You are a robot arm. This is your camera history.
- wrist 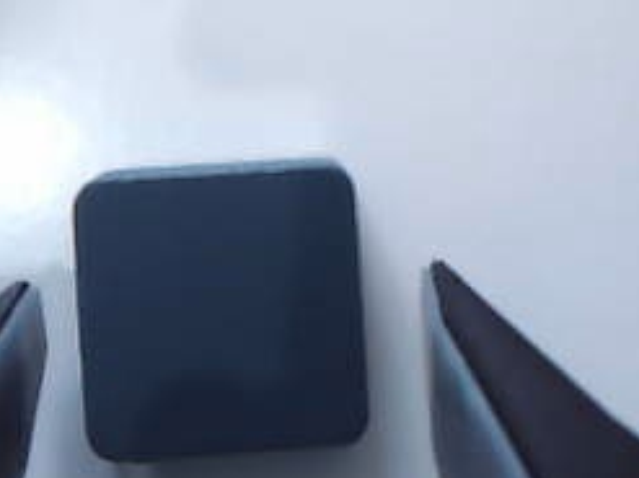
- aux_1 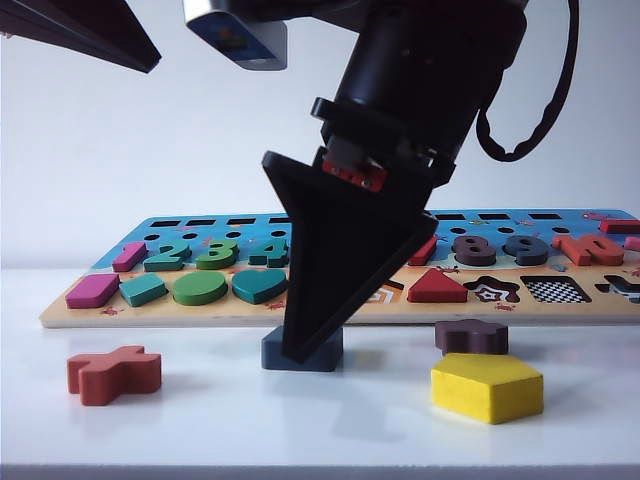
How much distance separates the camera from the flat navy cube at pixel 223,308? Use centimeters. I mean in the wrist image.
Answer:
around 14.4 cm
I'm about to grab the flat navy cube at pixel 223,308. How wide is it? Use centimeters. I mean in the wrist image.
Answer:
around 3.5 cm
